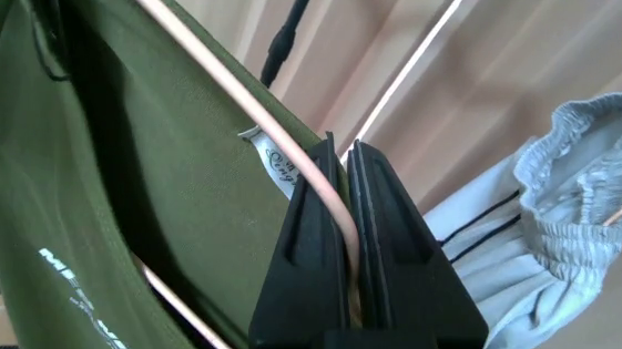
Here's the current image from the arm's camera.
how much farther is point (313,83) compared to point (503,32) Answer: Depth difference is 24.7 cm.
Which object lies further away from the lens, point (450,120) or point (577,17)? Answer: It would be point (450,120).
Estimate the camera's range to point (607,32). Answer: Around 49.6 cm.
